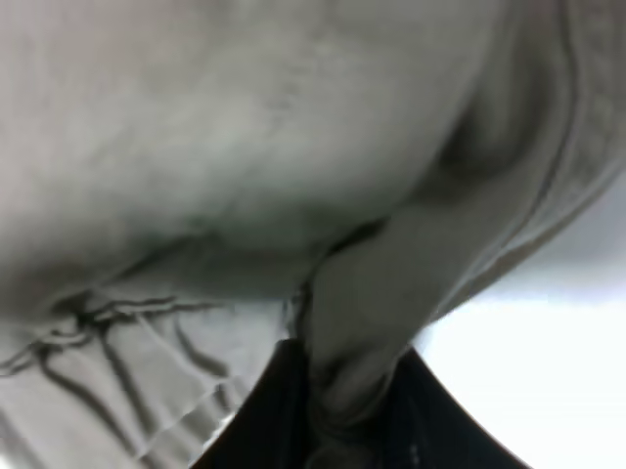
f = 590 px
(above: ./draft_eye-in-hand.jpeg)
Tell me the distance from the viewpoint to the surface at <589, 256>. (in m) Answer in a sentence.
It's about 0.128 m away.
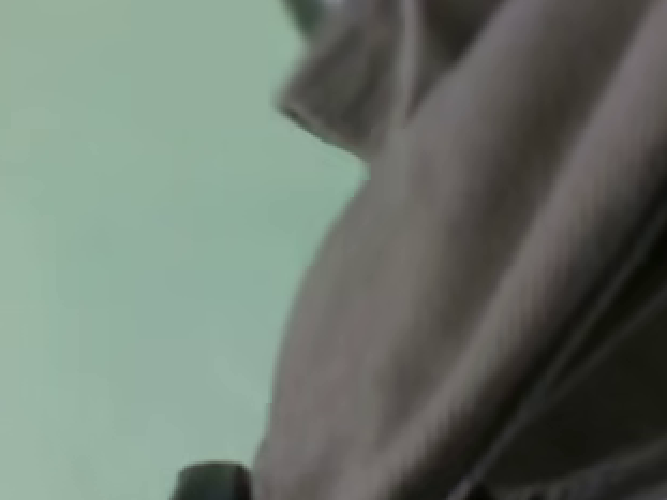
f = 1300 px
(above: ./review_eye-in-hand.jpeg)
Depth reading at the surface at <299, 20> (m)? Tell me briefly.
Somewhere near 0.384 m.
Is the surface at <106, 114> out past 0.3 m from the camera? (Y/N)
Y
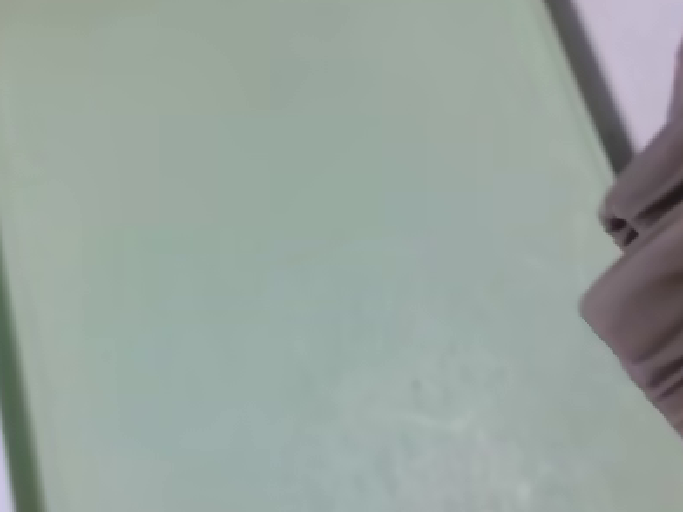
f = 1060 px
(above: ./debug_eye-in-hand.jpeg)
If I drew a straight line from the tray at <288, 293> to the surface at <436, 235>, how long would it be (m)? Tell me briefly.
Just about 0.061 m.
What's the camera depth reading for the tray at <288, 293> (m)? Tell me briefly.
0.387 m.
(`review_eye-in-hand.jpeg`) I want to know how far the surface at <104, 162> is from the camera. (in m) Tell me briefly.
About 0.412 m.
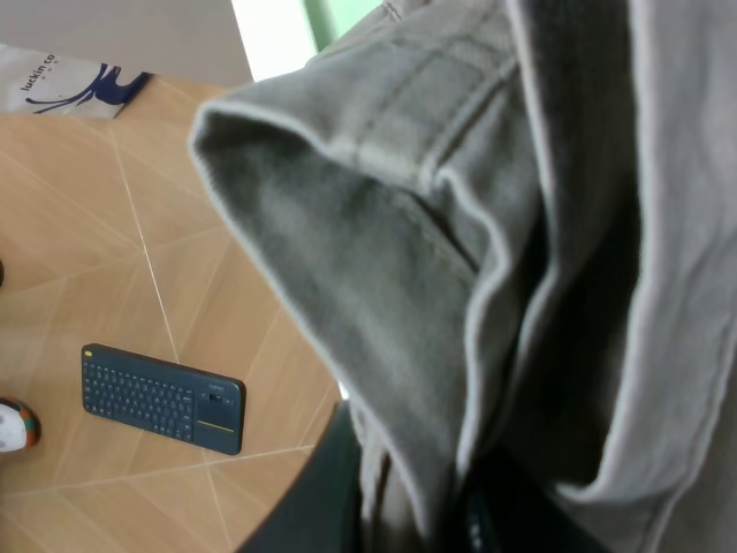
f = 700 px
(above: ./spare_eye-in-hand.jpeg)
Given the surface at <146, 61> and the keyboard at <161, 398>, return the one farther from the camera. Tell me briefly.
Probably the keyboard at <161, 398>.
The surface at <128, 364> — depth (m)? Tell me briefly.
1.244 m from the camera.
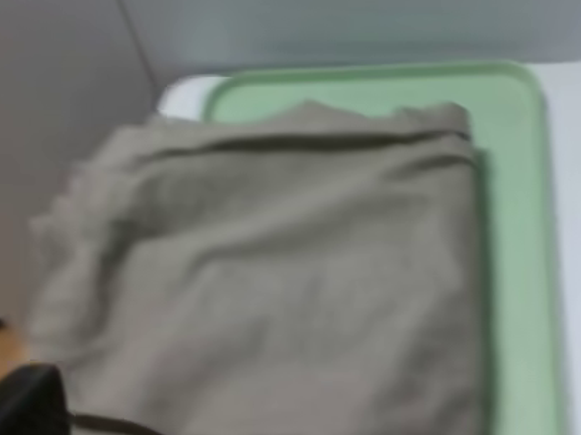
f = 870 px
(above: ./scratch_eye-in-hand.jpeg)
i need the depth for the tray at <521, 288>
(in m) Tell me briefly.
Estimated at 0.534 m.
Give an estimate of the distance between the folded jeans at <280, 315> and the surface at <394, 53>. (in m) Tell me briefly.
About 0.302 m apart.
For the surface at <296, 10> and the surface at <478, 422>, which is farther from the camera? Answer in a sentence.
I think the surface at <296, 10>.
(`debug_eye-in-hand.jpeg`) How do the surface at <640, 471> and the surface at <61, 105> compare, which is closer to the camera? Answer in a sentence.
It looks like the surface at <640, 471> is nearer.
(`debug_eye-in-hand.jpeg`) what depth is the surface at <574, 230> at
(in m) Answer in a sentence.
It's about 0.339 m away.
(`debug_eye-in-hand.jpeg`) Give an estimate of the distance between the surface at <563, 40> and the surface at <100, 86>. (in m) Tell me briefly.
Looks like 0.205 m.
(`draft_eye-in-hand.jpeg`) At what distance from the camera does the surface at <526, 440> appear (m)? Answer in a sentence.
The camera is 0.146 m from the surface at <526, 440>.
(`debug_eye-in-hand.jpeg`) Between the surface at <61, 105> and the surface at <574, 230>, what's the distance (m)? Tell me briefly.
Around 0.244 m, point to point.
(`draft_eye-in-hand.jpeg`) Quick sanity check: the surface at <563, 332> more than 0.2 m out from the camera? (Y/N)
N
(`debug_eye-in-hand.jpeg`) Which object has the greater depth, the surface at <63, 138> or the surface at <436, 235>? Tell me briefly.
Looks like the surface at <63, 138>.
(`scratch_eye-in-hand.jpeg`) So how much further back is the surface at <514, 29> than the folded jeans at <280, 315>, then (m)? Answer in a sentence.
It's 0.189 m farther away.
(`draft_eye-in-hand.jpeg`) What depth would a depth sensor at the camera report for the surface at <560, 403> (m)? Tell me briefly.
0.141 m from the camera.
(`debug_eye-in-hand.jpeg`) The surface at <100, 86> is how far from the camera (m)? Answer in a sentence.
Its depth is about 0.461 m.
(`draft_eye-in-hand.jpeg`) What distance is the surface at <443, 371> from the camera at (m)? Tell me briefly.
Maybe 0.145 m.
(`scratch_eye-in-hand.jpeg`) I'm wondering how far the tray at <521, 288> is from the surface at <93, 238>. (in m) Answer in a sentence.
I get 0.261 m.
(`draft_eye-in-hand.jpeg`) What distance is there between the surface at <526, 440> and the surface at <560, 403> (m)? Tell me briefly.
Close to 0.013 m.
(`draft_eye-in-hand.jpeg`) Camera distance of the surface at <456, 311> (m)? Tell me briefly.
Estimated at 0.140 m.
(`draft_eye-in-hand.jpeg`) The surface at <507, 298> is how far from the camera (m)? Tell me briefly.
0.136 m.
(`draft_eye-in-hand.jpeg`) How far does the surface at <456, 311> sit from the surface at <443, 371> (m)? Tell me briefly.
Roughly 0.016 m.
